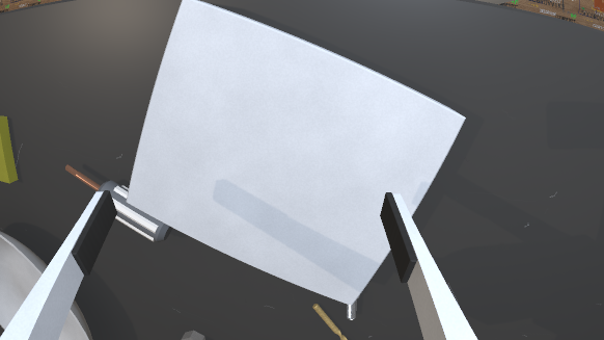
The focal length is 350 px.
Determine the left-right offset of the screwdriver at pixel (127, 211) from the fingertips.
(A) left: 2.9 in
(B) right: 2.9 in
A
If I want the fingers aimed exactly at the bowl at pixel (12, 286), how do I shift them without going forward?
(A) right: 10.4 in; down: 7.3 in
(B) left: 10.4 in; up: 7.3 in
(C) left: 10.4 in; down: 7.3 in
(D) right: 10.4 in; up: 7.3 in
C
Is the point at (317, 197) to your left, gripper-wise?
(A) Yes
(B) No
B
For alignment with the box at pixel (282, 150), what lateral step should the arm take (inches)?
right: 0.6 in
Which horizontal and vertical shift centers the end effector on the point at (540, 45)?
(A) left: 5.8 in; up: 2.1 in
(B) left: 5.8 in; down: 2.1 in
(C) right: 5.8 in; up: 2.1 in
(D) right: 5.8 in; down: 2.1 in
C
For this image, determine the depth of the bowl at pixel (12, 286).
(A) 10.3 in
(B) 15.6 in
A
